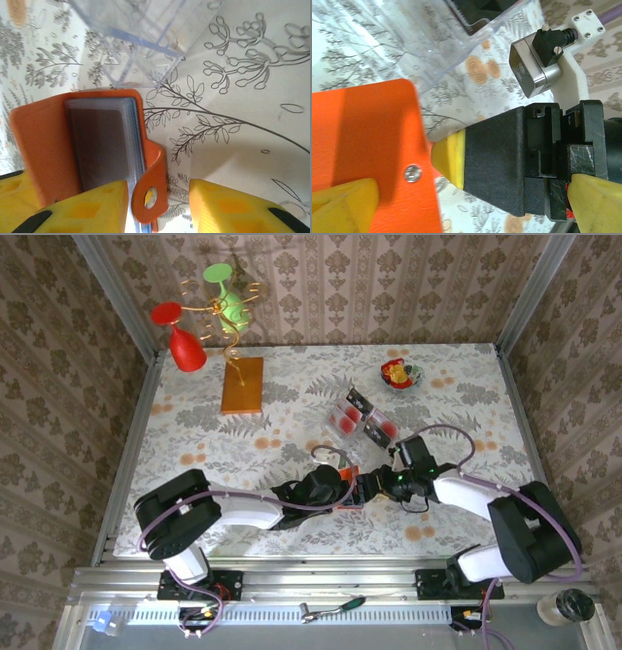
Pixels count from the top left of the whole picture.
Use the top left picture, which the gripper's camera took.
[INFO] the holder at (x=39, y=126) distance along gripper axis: 0.03 metres
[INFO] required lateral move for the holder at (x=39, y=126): left
